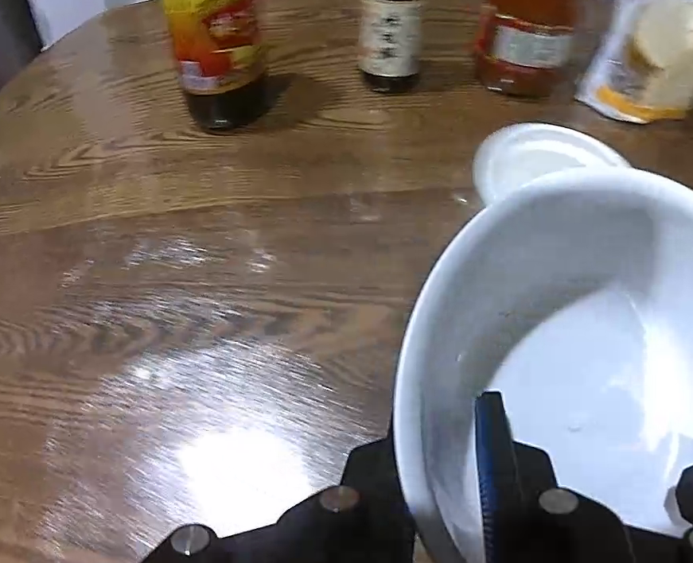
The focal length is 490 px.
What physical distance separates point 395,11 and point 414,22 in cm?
1.7

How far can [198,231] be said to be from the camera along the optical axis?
0.285 m

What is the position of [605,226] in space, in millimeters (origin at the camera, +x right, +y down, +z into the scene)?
(68, -15, 116)

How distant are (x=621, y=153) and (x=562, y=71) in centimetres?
10.7

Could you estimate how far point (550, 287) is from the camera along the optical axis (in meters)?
0.130

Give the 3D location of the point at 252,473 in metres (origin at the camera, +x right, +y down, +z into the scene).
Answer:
(-0.046, 0.087, 0.210)

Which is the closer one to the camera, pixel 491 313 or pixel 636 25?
pixel 491 313

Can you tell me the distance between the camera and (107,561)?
18.8 cm

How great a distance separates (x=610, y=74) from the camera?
305 mm

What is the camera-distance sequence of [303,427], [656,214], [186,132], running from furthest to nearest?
[186,132]
[303,427]
[656,214]

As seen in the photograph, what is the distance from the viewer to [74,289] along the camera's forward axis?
0.268m

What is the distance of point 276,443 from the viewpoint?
0.714ft

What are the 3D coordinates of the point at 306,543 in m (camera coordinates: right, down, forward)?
(-0.009, 0.043, 0.073)

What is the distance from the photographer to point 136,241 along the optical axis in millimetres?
283

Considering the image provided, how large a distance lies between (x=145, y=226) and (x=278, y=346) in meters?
0.123

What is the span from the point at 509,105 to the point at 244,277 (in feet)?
0.764

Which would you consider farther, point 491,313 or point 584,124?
point 584,124

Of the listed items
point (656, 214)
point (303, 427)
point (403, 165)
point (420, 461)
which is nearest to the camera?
point (420, 461)

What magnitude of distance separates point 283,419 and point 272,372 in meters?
0.025

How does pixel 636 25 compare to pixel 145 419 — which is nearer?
pixel 145 419

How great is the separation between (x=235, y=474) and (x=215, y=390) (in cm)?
4.3

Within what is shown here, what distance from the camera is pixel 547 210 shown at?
110 millimetres

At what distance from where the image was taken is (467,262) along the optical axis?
4.09 inches
